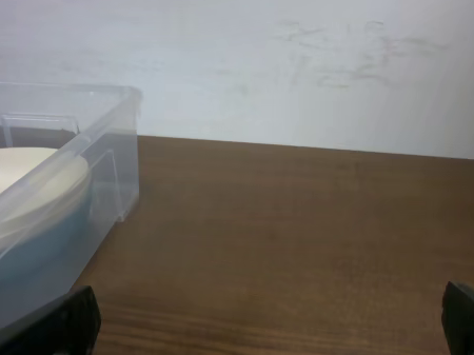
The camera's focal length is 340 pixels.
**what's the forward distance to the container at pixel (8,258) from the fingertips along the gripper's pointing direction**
10.7 centimetres

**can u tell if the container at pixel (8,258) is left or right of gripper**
left

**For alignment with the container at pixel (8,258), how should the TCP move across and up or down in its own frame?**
16.6 centimetres left; 6.8 centimetres down

